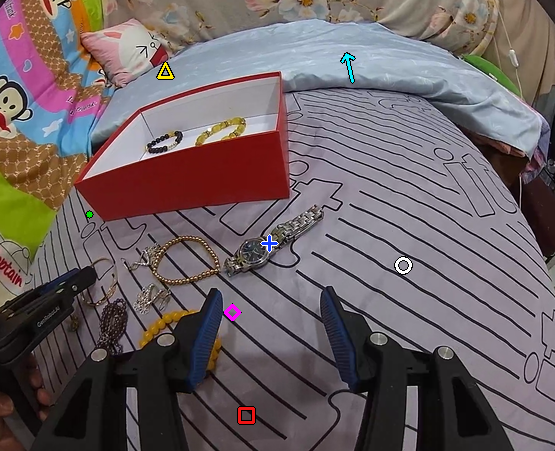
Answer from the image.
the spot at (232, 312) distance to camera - 15 cm
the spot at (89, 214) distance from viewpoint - 25 cm
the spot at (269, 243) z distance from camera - 18 cm
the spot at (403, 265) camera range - 15 cm
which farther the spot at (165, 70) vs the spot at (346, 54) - the spot at (165, 70)
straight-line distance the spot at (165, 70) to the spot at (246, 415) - 91 cm
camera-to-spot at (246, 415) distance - 11 cm
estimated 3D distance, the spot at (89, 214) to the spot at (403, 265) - 37 cm
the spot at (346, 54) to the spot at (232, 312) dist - 56 cm
